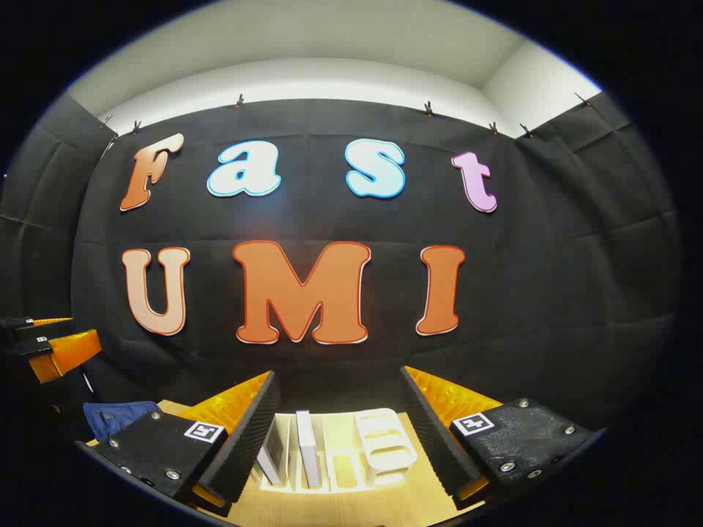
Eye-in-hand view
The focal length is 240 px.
Euclidean the surface at [266, 369]–the surface at [235, 414] (mm) = 587
foreground pick, the surface at [235, 414] vs the surface at [337, 390] = surface at [235, 414]
the surface at [513, 294] to the surface at [260, 241] straight line (mm) = 867
viewer distance to the surface at [266, 369] (mm) = 572
the surface at [514, 247] camera depth (mm) = 733
proximity winner the surface at [260, 241] vs the surface at [513, 294] = surface at [260, 241]
